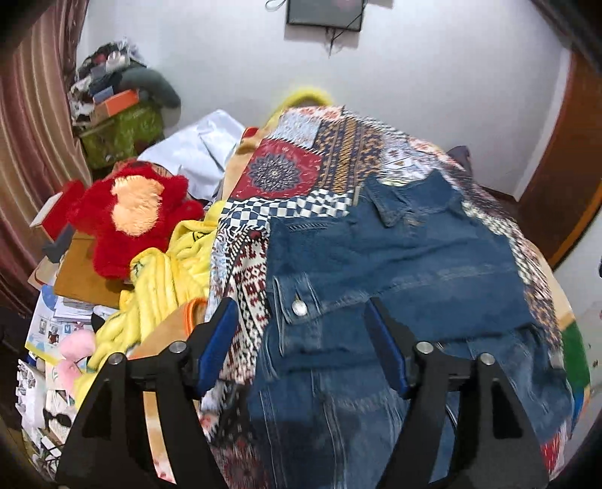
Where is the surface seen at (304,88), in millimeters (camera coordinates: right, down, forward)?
(18, -930, 1178)

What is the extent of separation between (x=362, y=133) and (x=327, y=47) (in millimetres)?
893

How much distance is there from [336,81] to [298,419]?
59.13 inches

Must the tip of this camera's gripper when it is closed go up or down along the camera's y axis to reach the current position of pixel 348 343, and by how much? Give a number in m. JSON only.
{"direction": "down", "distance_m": 0.085}

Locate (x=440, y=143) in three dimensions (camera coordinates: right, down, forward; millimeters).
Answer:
(1017, -721, 1361)

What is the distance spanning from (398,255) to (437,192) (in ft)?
0.56

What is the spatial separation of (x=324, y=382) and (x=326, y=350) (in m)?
0.04

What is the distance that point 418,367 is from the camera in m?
0.06

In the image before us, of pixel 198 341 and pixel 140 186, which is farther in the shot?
pixel 140 186

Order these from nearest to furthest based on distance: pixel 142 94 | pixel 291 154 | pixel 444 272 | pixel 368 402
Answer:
pixel 368 402
pixel 444 272
pixel 291 154
pixel 142 94

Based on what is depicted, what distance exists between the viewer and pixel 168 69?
990 mm

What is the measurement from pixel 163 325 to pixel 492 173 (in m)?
2.33

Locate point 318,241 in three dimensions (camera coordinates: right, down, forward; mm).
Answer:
(23, -1, 324)

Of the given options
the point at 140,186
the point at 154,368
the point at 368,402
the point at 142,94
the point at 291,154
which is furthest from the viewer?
the point at 142,94

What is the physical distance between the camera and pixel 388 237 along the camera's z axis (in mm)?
333

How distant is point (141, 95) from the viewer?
899mm

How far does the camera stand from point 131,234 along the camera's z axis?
341mm

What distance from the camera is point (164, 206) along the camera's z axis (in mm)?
417

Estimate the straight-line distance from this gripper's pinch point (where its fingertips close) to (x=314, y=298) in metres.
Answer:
0.15

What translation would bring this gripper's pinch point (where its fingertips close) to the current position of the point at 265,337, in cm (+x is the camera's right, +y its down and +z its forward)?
(-4.5, 8.3, 13.6)

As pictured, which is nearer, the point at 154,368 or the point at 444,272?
the point at 154,368

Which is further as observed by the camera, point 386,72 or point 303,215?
point 386,72

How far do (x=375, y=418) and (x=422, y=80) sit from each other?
1.63m

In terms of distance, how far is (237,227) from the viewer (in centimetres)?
34.6

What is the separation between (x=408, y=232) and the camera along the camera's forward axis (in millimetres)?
328

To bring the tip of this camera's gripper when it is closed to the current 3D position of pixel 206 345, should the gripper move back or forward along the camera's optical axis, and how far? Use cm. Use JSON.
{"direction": "back", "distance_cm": 5.6}

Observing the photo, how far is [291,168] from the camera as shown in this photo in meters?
0.51
